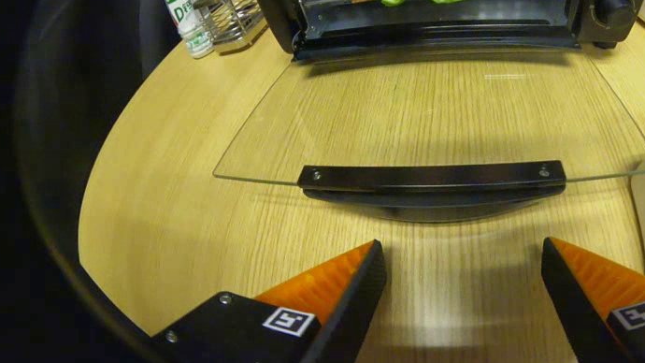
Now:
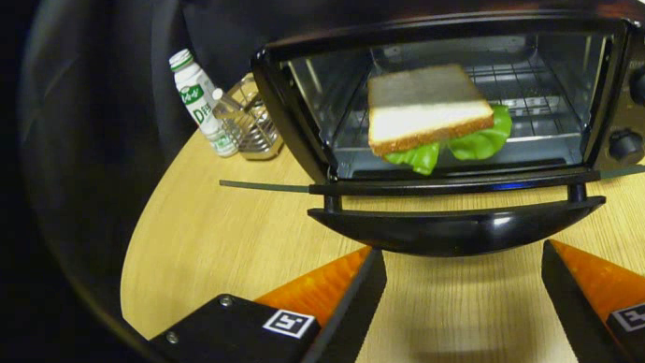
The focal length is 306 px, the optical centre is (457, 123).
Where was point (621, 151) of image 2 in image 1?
[607, 7]
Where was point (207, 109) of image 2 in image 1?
[188, 6]
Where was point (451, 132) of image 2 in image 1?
out of view
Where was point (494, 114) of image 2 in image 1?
out of view
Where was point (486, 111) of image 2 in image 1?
out of view
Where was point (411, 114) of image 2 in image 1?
out of view
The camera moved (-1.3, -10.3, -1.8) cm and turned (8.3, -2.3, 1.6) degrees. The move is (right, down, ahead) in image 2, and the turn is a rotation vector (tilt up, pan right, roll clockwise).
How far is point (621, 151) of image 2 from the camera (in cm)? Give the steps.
Same point in image 1: (607, 7)
Lens distortion: too large to triangulate
Depth by eye ≈ 23.5 cm
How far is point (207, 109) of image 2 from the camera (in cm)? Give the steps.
Same point in image 1: (188, 6)
Lens distortion: too large to triangulate
Depth by eye ≈ 30.4 cm
